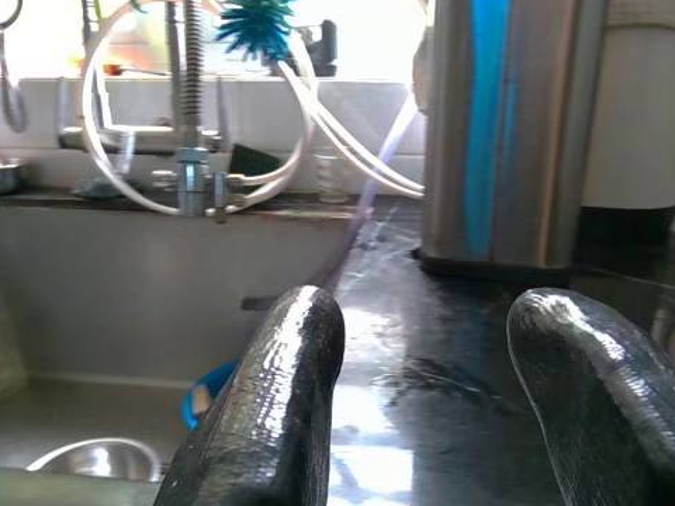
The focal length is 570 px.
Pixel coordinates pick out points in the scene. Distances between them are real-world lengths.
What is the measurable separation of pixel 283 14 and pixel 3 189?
1.417 ft

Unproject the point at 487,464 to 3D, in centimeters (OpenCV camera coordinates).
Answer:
(5.5, 7.7, 19.7)

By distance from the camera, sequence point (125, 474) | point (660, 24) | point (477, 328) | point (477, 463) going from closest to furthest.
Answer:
point (477, 463), point (477, 328), point (660, 24), point (125, 474)

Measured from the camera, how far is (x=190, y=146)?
43.9 cm

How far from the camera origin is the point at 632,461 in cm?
5.9

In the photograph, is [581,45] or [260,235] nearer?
[581,45]

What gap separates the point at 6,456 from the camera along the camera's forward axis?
1.895 ft

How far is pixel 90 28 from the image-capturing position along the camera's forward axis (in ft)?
2.00

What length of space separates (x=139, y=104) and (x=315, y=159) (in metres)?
0.22

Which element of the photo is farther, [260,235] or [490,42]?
[260,235]

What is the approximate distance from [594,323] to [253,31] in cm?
41.0

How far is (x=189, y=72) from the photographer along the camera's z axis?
43.5cm

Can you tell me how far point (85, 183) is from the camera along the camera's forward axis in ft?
2.14

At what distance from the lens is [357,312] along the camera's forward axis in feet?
1.09

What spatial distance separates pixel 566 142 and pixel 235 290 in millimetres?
400

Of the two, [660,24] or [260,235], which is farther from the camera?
[260,235]

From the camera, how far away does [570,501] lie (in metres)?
0.08

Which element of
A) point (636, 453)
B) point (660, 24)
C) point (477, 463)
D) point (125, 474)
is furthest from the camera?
point (125, 474)

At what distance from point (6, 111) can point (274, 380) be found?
2.476ft

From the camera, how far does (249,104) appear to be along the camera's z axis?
0.61 metres

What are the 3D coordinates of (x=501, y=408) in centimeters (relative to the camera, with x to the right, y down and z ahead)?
(7.0, 6.6, 23.1)

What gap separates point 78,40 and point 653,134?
26.86 inches

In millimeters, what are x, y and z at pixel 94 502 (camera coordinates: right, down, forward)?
(-82, 84, 187)
